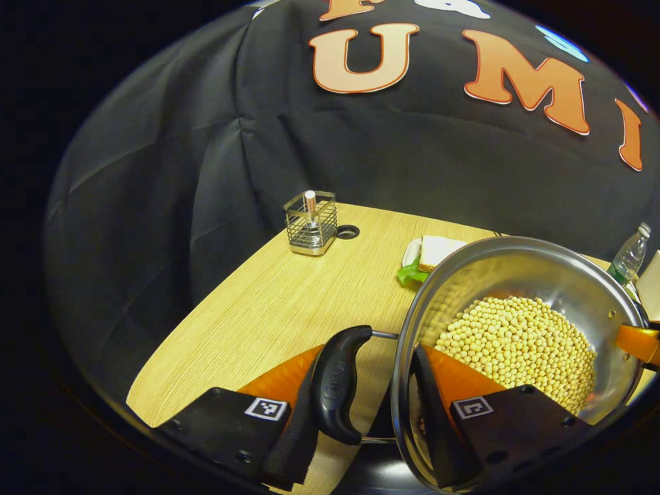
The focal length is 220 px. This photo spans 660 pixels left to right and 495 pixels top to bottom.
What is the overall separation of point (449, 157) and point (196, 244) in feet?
2.531

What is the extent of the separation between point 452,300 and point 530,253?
102 millimetres

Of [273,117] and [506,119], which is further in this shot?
[273,117]

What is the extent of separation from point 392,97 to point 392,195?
24.9cm

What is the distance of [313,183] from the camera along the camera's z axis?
53.1 centimetres

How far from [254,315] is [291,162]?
1.335ft

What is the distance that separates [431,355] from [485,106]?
1.407 feet

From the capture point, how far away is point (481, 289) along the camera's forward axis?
172 mm

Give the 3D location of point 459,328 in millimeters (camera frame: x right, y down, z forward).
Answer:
(115, 85, 160)

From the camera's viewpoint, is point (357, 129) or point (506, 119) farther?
point (357, 129)

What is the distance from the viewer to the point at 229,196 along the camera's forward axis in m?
0.671

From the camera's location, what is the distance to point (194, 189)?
61.2 centimetres

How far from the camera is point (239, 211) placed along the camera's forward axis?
70.7 cm

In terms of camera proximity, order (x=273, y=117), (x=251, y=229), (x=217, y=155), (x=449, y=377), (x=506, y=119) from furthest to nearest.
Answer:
1. (x=251, y=229)
2. (x=217, y=155)
3. (x=273, y=117)
4. (x=506, y=119)
5. (x=449, y=377)

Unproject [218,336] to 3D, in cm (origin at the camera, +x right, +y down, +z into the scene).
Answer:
(-19.7, 16.8, 30.9)

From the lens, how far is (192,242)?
635mm

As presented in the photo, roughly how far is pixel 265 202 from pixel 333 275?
1.360ft

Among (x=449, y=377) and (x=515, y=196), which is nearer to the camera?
(x=449, y=377)

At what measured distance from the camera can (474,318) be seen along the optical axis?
160 mm

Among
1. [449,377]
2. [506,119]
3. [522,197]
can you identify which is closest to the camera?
[449,377]

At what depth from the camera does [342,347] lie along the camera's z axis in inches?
4.39

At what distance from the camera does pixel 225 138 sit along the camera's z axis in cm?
54.4

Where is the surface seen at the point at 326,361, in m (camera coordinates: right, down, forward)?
(-0.004, 0.067, 0.100)
